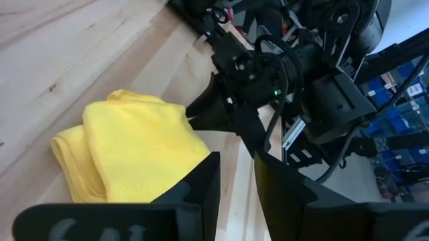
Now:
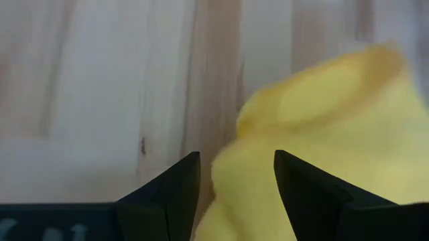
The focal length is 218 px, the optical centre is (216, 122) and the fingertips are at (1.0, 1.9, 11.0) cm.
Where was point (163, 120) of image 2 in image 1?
[72, 84]
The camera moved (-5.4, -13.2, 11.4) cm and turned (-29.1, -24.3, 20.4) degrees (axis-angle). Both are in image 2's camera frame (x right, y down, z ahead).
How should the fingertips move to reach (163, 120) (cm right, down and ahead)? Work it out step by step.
Match in image 1: (72, 84)
Lens distortion: small
With the camera's turn undone = (72, 84) rotated by (29.1, 24.3, -20.4) degrees = (145, 10)
Shift in y = 10 - 120 = -110 px
Pixels from centre = 10 - 122 = -112 px
Depth = (focal length · move down - pixels from centre · move ahead) / shift = (218 · (-13.2) - (-112) · 11.4) / (-110) = (-2877.6 - (-1276.8)) / (-110) = -1600.8 / (-110) = 14.6 cm
Right of the camera = (x - centre x) · depth / focal length = (163 - 216) · 14.6 / 218 = -3.5 cm
Down from the camera = (y - centre y) · depth / focal length = (120 - 122) · 14.6 / 218 = -0.1 cm
From the fingertips = (right, down, depth) - fingertips = (-3.5, -0.1, 14.6) - (1.0, 1.9, 11.0) = (-4.5, -2.0, 3.6) cm
Between the fingers? no
